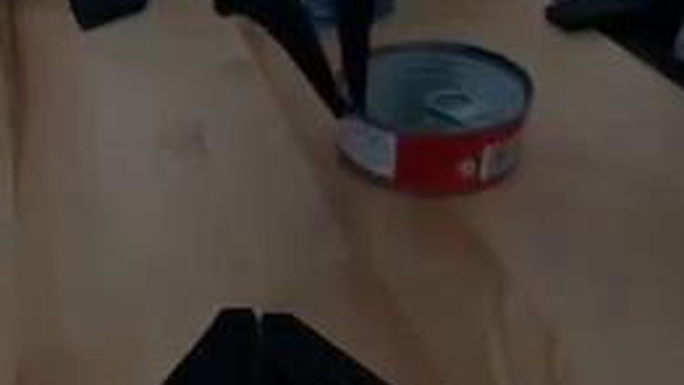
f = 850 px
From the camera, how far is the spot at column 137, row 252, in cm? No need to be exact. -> About 33 centimeters
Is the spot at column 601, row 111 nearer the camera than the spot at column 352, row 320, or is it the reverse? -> The spot at column 352, row 320
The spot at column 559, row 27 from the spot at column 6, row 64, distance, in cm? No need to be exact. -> About 32 centimeters
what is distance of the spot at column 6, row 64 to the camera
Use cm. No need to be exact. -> About 46 centimeters
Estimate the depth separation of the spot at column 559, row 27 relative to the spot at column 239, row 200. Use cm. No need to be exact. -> About 15 centimeters
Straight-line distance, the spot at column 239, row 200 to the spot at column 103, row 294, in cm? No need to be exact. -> About 8 centimeters
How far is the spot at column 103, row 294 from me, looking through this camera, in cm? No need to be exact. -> About 31 centimeters
